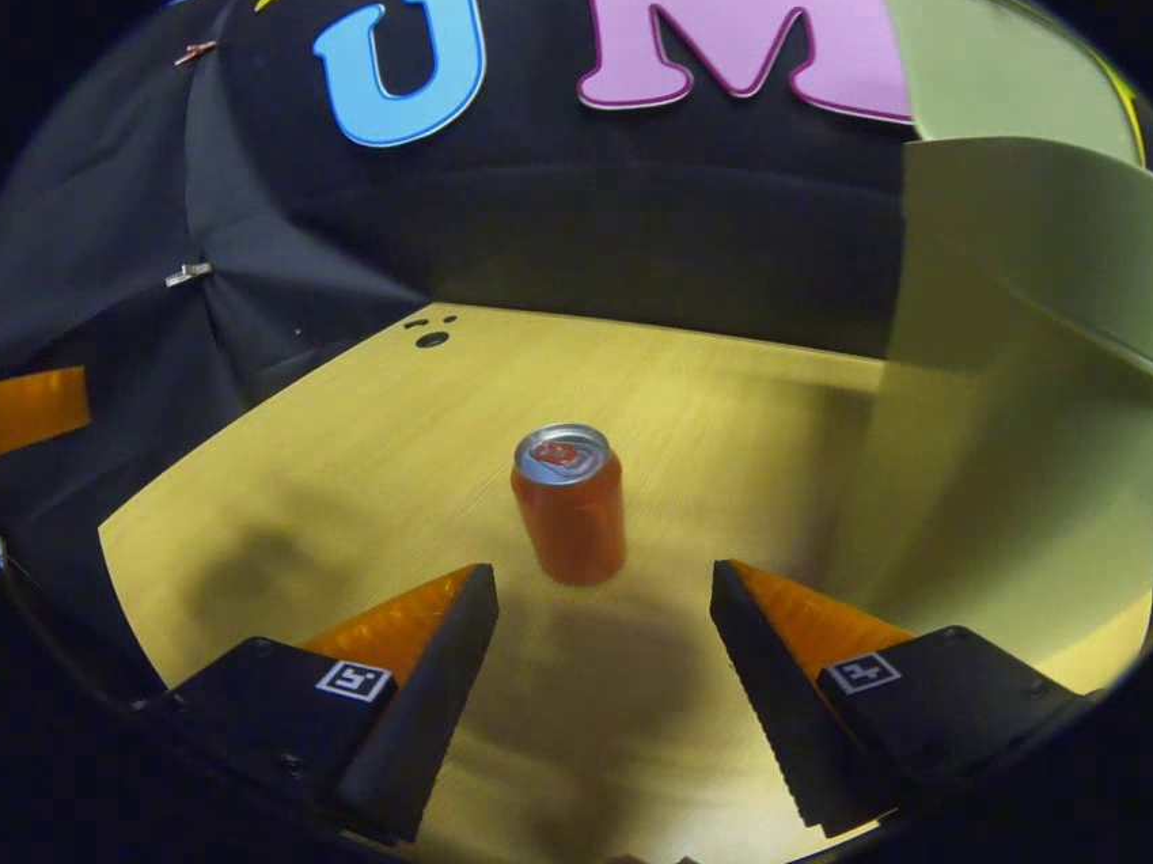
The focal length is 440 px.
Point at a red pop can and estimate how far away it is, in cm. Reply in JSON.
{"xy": [571, 503], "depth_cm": 21.5}
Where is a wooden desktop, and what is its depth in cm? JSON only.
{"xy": [338, 484], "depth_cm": 37.1}
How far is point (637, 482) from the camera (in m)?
0.35
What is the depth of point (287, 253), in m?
0.65
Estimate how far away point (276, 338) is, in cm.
73.5
